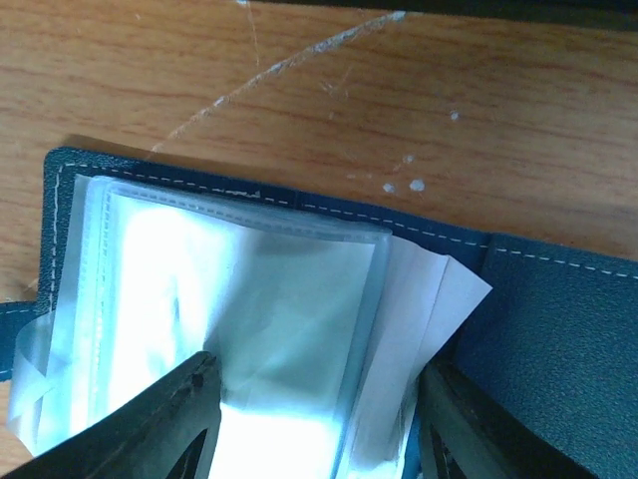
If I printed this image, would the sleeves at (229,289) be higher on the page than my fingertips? Yes
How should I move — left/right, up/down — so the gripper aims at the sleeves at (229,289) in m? Left: 0.022 m and up: 0.021 m
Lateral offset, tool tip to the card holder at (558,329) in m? Right: 0.054 m
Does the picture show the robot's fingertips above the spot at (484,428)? Yes
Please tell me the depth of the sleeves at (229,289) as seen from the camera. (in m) 0.089 m
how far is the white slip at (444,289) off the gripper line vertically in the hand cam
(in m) Up: 0.023 m
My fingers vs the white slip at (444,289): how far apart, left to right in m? Right: 0.026 m
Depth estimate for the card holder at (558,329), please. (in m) 0.089 m
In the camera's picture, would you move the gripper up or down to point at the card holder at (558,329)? Up
